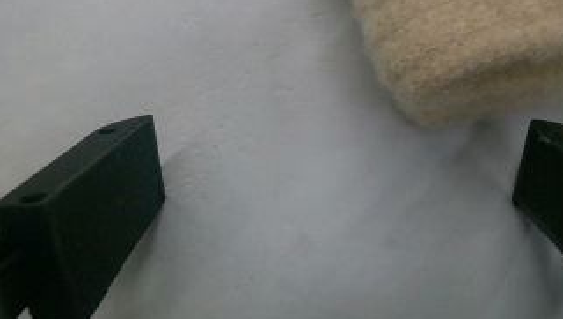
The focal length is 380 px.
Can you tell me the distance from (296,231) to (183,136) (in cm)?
4.0

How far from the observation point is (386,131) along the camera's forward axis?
105 mm

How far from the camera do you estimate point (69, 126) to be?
11.0 centimetres

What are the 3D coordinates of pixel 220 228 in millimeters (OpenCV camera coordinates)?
(-15, 17, 97)

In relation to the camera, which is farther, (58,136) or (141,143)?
(58,136)

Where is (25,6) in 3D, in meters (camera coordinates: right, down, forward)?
(-0.082, -0.049, 0.127)

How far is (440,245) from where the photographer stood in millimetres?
92

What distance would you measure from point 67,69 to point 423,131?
4.15 inches

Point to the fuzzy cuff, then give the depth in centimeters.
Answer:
[512, 13], 7.1 centimeters

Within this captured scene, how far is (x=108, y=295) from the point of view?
9.3 centimetres

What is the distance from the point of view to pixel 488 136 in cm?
10.3

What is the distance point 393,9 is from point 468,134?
4.4cm

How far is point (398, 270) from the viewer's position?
0.091 m

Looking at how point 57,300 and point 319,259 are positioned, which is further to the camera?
point 319,259

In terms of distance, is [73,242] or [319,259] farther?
[319,259]

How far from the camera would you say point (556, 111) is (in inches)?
4.11

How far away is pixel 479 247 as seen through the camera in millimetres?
92
